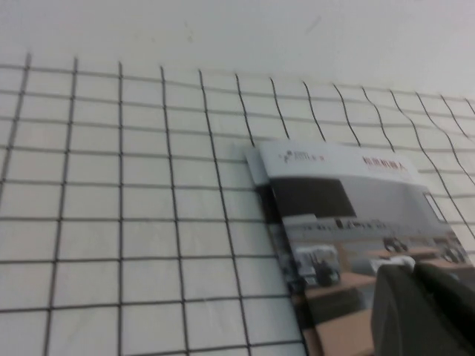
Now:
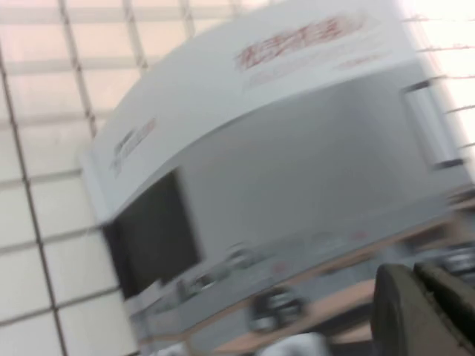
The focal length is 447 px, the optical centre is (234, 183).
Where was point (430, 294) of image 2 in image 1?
on the gripper
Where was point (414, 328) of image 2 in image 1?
on the gripper
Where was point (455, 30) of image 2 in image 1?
out of view
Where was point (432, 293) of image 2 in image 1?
on the gripper
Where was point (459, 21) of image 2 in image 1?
out of view
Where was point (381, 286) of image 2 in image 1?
on the gripper
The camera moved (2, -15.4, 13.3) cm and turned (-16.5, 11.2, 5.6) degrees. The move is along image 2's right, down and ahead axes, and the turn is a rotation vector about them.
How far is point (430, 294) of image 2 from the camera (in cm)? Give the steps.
Same point in image 1: it moves with the camera, so can't triangulate
Estimated depth ≈ 9.3 cm
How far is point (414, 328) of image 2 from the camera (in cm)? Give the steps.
Same point in image 1: it moves with the camera, so can't triangulate
Estimated depth ≈ 8.0 cm
